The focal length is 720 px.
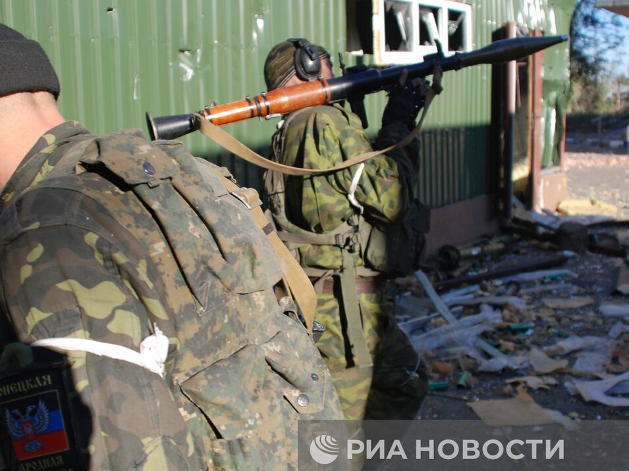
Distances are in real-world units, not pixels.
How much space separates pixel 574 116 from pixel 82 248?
105ft

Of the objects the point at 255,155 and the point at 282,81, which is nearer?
the point at 255,155

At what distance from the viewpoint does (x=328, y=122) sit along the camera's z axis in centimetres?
305

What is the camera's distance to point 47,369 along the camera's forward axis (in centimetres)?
98

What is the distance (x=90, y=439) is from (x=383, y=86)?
2594 mm

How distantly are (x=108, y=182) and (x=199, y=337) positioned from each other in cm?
30

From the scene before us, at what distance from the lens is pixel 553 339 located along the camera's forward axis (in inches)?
227

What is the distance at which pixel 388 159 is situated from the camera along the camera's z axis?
10.3 feet

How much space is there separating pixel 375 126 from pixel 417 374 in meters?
4.10

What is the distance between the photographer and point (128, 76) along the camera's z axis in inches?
175

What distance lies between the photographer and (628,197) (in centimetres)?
1350

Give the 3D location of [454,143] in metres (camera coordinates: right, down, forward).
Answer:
(1.68, -1.10, 8.68)

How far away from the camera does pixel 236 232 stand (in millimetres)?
1290

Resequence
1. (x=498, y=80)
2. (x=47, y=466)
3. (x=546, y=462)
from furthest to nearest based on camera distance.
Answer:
(x=498, y=80) → (x=546, y=462) → (x=47, y=466)

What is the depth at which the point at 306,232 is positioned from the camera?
3.21 meters

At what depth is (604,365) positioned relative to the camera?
510 cm

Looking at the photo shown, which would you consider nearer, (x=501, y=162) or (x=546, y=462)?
(x=546, y=462)

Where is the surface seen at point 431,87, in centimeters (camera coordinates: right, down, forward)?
(55, -70, 341)

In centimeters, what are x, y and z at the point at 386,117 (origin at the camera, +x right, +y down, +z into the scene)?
(33, -55, 335)

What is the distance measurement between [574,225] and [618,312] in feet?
8.09

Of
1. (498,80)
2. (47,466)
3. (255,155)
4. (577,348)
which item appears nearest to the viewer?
(47,466)

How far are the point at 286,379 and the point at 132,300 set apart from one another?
1.29ft
